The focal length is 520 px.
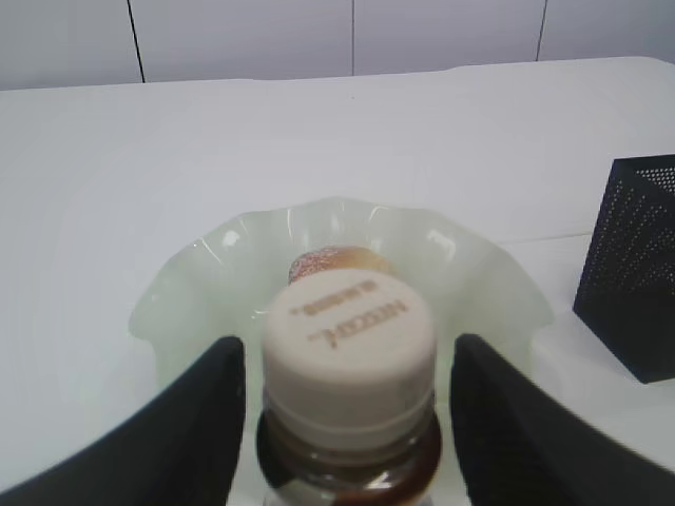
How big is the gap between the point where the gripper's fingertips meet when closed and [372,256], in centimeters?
20.6

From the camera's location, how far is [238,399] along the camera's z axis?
0.367ft

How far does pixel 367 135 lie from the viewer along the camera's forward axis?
0.66m

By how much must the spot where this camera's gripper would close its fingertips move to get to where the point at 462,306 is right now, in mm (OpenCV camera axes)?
(74, 12, 200)

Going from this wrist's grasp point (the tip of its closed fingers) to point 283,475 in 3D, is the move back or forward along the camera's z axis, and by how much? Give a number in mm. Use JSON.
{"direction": "back", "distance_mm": 27}

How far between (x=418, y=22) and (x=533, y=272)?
0.76 m

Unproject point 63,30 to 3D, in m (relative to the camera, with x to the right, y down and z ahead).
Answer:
(-0.471, -0.353, 0.897)

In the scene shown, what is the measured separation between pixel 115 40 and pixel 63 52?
90 millimetres

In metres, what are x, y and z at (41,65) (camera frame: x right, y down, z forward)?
(-0.521, -0.298, 0.919)

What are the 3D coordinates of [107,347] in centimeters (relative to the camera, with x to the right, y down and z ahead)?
(-14.6, 7.0, 32.9)

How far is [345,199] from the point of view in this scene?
1.245ft

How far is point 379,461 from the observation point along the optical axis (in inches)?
3.42

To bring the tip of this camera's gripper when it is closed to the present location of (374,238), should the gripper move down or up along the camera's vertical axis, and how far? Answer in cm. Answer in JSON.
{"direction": "up", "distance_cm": 3.0}

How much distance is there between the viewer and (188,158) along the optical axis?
1.966ft

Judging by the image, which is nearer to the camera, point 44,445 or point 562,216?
point 44,445

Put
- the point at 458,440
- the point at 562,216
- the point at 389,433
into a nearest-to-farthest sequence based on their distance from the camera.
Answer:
the point at 389,433 → the point at 458,440 → the point at 562,216

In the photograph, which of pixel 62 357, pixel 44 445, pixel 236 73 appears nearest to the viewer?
pixel 44 445

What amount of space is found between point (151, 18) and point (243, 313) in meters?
0.77

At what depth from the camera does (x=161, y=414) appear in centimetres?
8.4

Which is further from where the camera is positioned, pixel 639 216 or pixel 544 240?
pixel 544 240

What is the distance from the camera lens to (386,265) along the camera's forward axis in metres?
0.34

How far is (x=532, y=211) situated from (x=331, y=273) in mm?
421

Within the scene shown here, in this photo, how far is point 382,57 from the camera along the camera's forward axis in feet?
3.39

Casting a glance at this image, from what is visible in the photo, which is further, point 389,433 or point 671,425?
point 671,425

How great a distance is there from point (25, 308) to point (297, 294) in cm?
34.3

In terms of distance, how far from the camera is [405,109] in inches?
29.73

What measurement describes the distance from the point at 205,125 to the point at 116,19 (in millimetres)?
371
